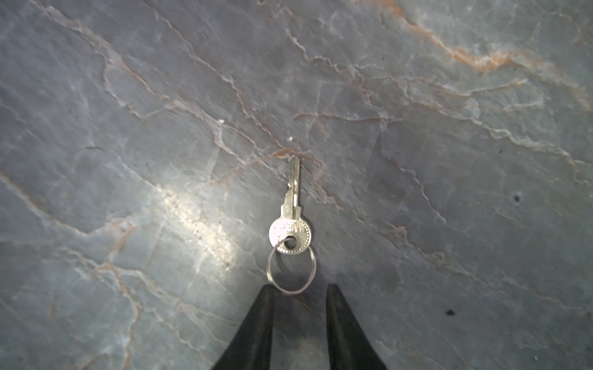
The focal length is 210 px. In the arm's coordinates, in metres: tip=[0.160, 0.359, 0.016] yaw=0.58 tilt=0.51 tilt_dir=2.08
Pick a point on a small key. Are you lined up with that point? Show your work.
Small key: at (289, 225)
Going straight down, the gripper lands at: (296, 289)
Gap right in the picture ≈ -0.005 m
Gap up in the picture ≈ 0.029 m
Picture right, in the arm's axes = (cos(yaw), sin(yaw)) = (cos(0.58), sin(0.58)) = (0.836, 0.548)
Picture up, in the arm's axes = (-sin(yaw), cos(yaw)) = (-0.548, 0.836)
Move = gap right × picture right + gap up × picture up = -0.005 × (0.836, 0.548) + 0.029 × (-0.548, 0.836) = (-0.020, 0.022) m
Target = tip + move = (0.160, 0.359) + (-0.020, 0.022) = (0.140, 0.381) m
Distance to move = √((-0.020)² + 0.022²) = 0.030 m
Lined up (within 0.02 m)? 0.030 ≥ 0.02, so no
